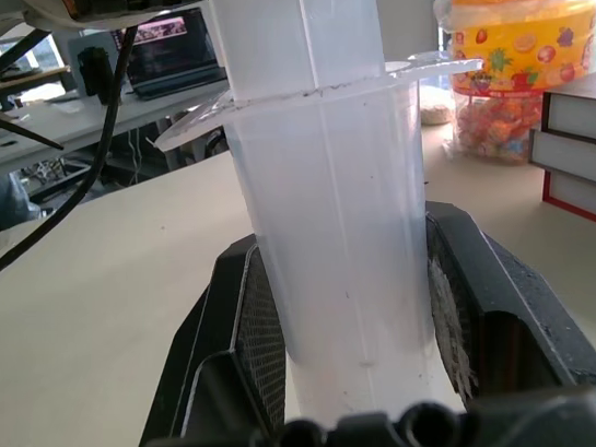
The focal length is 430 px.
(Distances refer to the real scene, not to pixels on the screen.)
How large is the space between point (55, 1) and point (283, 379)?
0.572ft

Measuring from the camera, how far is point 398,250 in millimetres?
79

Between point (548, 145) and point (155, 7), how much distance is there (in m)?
0.334

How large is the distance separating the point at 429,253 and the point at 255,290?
0.035 m

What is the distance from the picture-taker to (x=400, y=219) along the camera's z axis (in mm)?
77

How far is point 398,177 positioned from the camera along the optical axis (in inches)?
2.93

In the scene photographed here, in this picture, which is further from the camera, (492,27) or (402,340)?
(492,27)

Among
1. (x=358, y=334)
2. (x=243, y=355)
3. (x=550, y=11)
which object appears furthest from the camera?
(x=550, y=11)

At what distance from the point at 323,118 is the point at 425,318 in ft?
0.149

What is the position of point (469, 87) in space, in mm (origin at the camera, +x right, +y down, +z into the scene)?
(185, -146, 456)

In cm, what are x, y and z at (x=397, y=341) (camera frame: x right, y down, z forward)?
(2.0, 2.3, 8.6)

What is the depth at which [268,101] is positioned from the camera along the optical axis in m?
0.071

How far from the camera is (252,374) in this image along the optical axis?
2.63 inches

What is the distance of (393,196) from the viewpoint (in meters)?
0.075

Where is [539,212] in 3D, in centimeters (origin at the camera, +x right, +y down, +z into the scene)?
(22.1, -1.0, 38.7)

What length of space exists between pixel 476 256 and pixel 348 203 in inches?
0.90

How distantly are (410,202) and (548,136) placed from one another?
34.7 centimetres

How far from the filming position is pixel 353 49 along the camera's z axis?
0.069 meters

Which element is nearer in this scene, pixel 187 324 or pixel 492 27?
pixel 187 324

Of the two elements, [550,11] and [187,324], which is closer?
[187,324]

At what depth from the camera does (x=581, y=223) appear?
14.20 inches

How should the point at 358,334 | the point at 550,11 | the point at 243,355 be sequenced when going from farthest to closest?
the point at 550,11 → the point at 358,334 → the point at 243,355

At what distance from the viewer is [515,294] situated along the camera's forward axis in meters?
0.063
